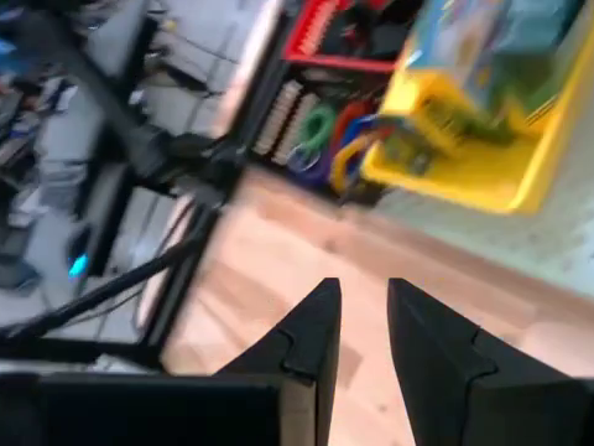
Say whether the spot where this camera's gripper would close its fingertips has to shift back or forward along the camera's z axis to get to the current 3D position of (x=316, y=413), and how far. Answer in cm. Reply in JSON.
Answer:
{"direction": "back", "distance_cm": 4.4}

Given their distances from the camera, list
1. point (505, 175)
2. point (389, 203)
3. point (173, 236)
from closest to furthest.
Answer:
1. point (505, 175)
2. point (389, 203)
3. point (173, 236)

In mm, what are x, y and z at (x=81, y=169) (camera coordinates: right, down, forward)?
(-582, -146, 1127)

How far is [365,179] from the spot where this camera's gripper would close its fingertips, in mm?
202

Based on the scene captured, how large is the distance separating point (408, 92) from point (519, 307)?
239 mm

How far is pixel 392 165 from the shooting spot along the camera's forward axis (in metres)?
0.28

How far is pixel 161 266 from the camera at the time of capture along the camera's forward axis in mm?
725

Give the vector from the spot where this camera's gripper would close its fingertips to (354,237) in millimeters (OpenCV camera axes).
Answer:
(57, -1, 411)

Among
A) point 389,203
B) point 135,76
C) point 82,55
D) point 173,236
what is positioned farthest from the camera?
point 135,76

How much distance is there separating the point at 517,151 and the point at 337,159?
143mm

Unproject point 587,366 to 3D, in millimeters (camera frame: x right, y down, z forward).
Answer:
(237, 117, 308)

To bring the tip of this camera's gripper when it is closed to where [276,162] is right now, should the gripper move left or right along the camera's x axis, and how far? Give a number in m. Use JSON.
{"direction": "left", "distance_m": 0.038}

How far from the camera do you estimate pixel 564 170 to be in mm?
236

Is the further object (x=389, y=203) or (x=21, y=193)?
(x=21, y=193)

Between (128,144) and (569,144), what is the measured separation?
0.63 meters

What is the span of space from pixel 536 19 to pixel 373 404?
38.8 centimetres

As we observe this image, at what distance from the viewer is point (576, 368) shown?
1.028 feet

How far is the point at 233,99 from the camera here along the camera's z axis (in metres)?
0.84

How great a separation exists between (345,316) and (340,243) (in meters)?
0.10

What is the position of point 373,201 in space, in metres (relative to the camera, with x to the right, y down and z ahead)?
(0.063, -0.018, 0.329)

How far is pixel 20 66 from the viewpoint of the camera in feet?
3.90

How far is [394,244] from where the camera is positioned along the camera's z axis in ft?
1.56

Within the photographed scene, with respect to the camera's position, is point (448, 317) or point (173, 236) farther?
point (173, 236)

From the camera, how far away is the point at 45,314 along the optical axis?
2.108 feet

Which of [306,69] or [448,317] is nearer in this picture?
[448,317]

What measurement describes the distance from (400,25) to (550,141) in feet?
0.55

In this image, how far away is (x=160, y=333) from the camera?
0.77 metres
